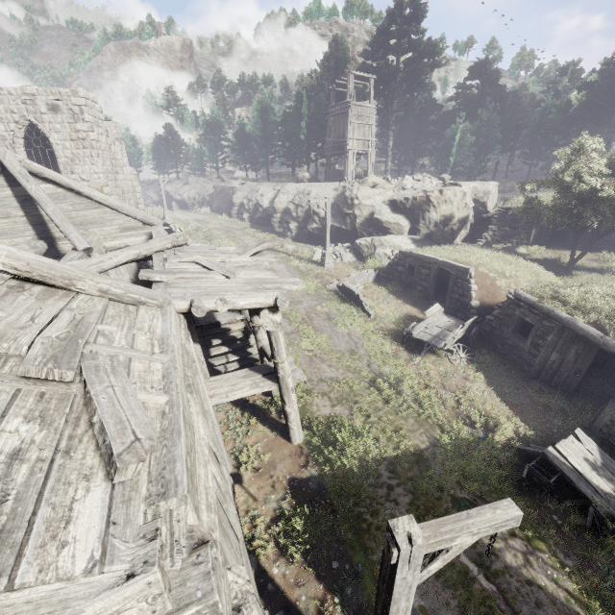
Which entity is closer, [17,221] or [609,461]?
[609,461]

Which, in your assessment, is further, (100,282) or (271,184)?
(271,184)

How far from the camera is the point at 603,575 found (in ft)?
21.8

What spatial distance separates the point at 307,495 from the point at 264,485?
1.16 metres

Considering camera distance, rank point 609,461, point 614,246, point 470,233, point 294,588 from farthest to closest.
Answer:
1. point 470,233
2. point 614,246
3. point 609,461
4. point 294,588

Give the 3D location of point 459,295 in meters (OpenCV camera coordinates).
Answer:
(7.77, -0.61, 15.69)

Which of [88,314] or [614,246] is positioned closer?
[88,314]

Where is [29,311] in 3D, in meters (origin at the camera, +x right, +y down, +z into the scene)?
(-3.66, 0.06, 4.04)

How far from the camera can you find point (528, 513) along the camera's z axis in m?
7.78

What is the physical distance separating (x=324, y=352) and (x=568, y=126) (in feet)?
113

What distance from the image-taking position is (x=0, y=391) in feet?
9.41

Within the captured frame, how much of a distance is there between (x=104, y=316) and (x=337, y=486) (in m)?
6.95

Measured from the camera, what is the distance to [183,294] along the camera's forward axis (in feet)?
21.5

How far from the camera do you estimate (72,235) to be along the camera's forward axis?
10172mm

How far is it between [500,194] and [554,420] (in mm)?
38621

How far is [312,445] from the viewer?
9312mm

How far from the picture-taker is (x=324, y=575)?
6527 mm

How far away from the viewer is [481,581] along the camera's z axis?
6.49 m

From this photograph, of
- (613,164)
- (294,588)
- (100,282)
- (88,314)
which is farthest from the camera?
(613,164)

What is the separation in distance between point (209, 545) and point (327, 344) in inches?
444

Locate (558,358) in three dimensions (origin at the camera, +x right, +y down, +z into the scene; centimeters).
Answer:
(930, 190, 1138)

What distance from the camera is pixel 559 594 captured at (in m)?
6.30

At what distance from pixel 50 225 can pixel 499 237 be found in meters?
27.8
